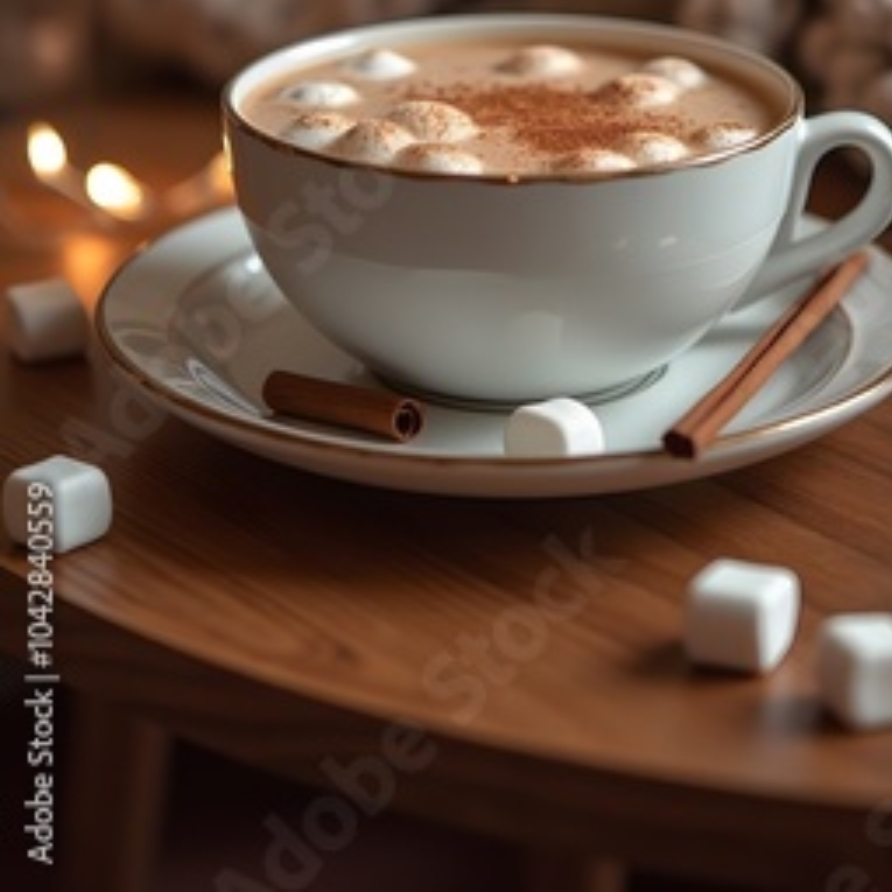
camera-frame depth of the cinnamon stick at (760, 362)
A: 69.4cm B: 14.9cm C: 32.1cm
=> A
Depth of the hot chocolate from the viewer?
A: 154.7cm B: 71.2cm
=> B
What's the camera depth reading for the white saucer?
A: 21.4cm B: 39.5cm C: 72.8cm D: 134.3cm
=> C
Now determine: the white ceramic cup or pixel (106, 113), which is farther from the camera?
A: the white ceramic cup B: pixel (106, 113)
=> B
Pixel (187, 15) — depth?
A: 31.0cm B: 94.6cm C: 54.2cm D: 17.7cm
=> B
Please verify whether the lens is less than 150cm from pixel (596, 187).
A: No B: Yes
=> B
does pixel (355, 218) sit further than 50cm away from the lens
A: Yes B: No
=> A
